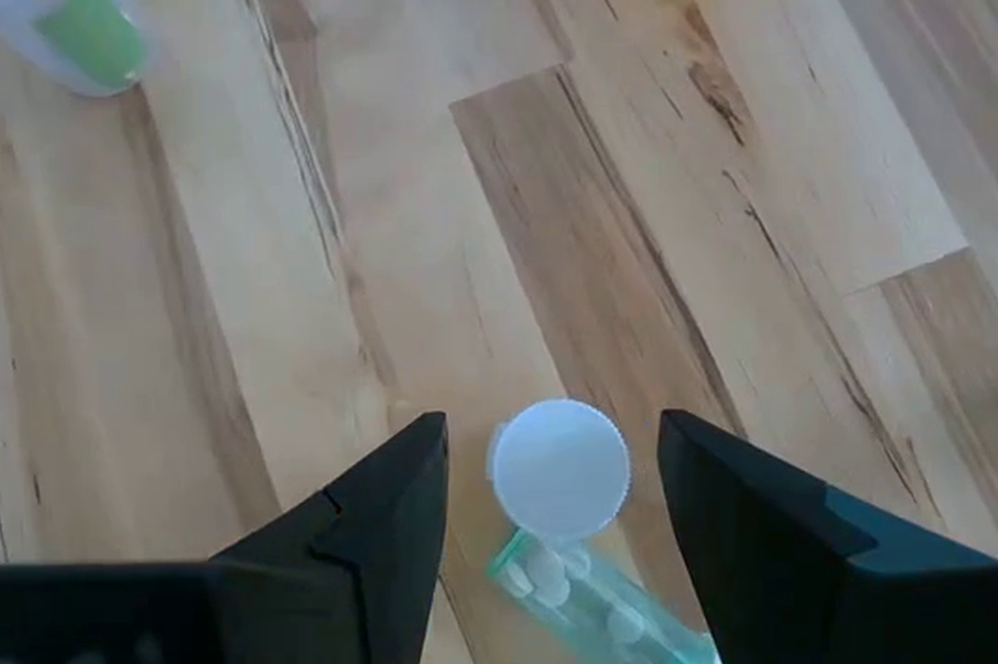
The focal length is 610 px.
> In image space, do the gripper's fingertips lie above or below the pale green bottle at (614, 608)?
above
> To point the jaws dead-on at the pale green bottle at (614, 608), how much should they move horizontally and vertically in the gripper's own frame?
right by 0.019 m / down by 0.071 m
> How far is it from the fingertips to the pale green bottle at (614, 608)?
0.080 m
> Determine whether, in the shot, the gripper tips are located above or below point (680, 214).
below
